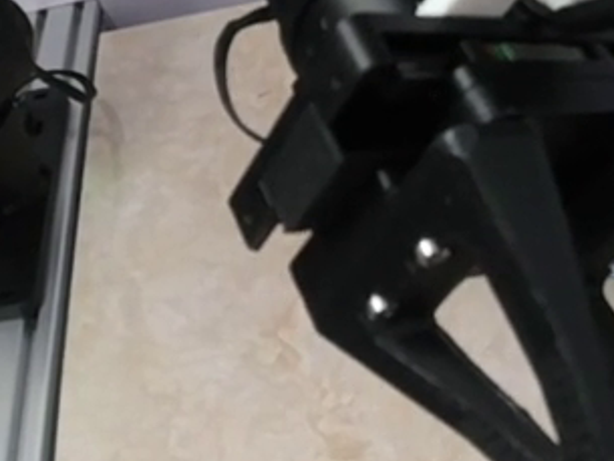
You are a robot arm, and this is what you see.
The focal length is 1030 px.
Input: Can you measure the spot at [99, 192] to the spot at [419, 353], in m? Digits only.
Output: 0.44
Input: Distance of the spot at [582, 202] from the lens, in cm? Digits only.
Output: 23
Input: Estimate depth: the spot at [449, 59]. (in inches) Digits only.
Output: 8
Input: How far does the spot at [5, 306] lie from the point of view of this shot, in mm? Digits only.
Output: 549
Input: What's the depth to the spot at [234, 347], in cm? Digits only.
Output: 52
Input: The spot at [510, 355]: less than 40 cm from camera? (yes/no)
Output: no
